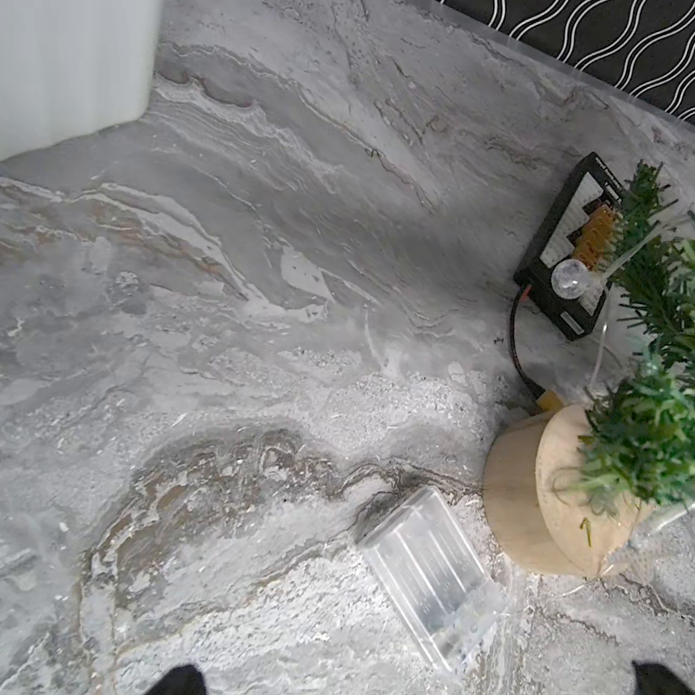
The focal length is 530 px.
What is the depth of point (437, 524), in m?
0.282
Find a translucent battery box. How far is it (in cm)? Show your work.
Location: (416, 551)
Edge pixels: (393, 511), (478, 649)
Size in pixels = √((478 - 393)² + (649 - 511)²) = 162 px
Actual size ≈ 8.2 cm
Distance from the camera = focal length × actual size / size in pixels = 530 × 8.2 / 162 = 26.8 cm
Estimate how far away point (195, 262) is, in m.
0.270
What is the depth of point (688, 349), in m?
0.192
